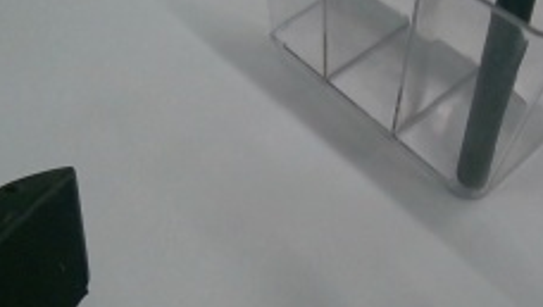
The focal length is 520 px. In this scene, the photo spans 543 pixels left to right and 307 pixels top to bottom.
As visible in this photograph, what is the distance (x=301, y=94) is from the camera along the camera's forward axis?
0.769ft

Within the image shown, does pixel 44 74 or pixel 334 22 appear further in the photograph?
pixel 44 74

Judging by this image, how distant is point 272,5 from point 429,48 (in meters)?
0.093

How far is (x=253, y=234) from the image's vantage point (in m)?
0.198

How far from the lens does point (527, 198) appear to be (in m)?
0.195

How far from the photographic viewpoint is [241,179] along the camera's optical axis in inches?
8.34

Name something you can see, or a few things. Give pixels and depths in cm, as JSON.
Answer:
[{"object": "brush", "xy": [503, 55], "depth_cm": 13.7}, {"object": "organizer", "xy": [382, 8], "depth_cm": 16.8}]

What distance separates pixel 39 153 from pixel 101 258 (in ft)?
0.203

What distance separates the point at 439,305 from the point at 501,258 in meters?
0.030

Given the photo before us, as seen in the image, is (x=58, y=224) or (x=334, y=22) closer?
(x=58, y=224)

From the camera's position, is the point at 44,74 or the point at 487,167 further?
the point at 44,74

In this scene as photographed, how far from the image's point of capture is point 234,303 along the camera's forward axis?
0.184 metres

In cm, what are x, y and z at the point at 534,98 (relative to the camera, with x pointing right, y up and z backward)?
(7.4, 1.5, -14.3)

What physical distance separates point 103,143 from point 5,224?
6.42 inches

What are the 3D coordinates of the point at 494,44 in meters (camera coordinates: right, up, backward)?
(0.060, 0.030, -0.138)

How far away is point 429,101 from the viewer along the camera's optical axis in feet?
0.579

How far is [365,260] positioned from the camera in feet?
0.618

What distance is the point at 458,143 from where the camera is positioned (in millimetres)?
179
